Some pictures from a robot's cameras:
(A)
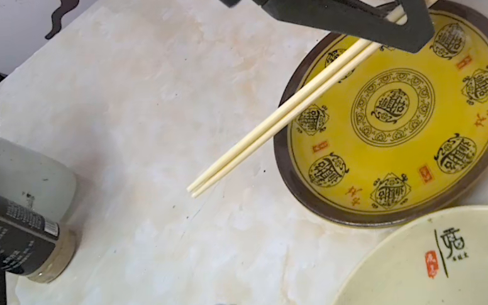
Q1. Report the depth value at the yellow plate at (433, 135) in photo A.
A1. Around 22.0 centimetres

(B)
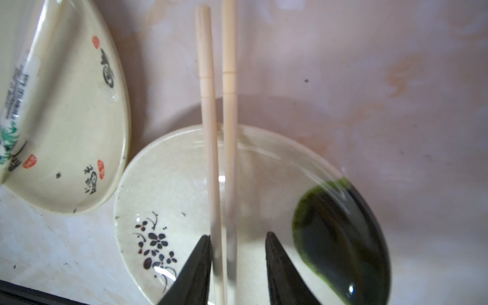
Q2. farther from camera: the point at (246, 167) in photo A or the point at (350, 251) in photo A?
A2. The point at (246, 167) in photo A

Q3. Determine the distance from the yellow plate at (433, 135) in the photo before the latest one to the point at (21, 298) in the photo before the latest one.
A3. Around 31.0 centimetres

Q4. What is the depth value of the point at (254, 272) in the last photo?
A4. Around 10.7 centimetres

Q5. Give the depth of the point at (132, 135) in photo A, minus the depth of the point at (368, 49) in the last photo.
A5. 33.5 centimetres

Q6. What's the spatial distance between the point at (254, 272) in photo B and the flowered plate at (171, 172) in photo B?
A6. Around 7.8 centimetres

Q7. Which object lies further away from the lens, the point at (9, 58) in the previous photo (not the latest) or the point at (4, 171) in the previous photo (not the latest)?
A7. The point at (9, 58) in the previous photo (not the latest)

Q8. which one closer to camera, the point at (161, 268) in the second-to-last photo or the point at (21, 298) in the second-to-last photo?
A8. The point at (161, 268) in the second-to-last photo

